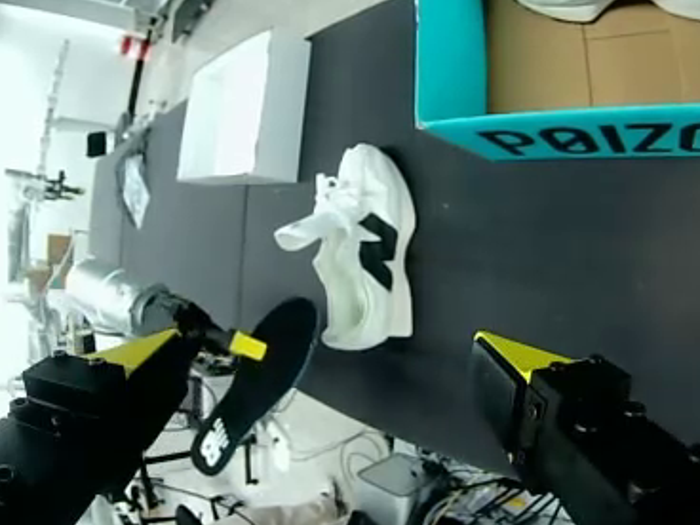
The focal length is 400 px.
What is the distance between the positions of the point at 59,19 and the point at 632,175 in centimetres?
541.1

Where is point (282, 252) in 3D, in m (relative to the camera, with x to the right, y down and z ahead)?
(-0.131, -0.020, 0.780)

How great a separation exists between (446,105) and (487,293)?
23.4 cm

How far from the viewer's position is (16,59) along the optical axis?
2944mm

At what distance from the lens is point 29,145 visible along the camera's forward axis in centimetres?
324.4

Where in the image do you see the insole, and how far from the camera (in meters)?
[253, 381], 0.471 meters

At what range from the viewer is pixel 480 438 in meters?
0.484

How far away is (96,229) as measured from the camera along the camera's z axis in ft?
7.497

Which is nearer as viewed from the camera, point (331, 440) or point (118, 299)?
point (118, 299)

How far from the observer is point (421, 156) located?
548mm

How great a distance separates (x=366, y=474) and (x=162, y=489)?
3.625 m

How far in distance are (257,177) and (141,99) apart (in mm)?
4526

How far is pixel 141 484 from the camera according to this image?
1.721 meters

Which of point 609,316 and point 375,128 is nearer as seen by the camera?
point 609,316

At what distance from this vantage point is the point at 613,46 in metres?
0.336

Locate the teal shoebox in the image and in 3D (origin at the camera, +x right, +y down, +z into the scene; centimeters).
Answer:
(632, 130), at (23.7, -9.8, 26.0)

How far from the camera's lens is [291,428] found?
2024 millimetres

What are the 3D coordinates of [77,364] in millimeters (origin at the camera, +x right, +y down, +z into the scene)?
(-60, 25, 73)

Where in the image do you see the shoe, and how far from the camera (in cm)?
[356, 236], 51.8 cm

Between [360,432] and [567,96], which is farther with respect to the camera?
[360,432]
